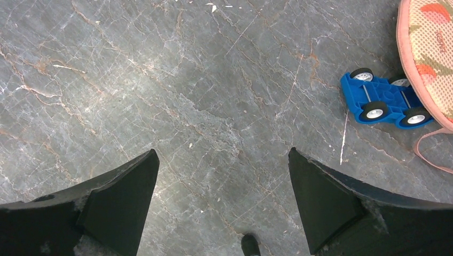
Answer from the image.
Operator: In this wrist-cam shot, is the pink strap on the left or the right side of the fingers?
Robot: right
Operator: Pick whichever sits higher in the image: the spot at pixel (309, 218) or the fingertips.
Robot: the fingertips
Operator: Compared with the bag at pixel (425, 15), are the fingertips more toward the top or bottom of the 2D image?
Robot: bottom
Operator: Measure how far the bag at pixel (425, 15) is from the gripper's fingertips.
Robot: about 25.7cm
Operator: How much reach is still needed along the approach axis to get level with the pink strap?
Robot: about 7.4cm
